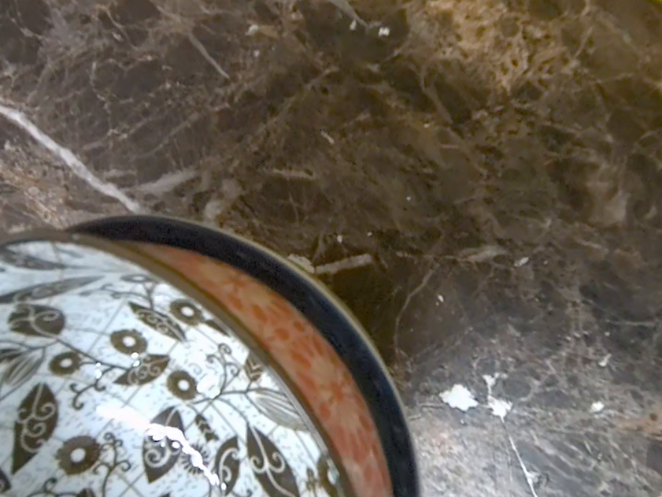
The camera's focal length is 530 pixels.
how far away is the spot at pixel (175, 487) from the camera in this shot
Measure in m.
About 0.158 m from the camera.

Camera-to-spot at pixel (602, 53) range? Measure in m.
Looks like 0.140 m.

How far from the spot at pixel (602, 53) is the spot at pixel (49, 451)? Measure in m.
It's about 0.181 m.

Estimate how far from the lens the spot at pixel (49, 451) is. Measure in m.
Looks like 0.150 m.

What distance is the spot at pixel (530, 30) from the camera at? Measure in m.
The spot at pixel (530, 30) sits about 0.144 m away.

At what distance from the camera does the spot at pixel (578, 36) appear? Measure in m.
Roughly 0.141 m.

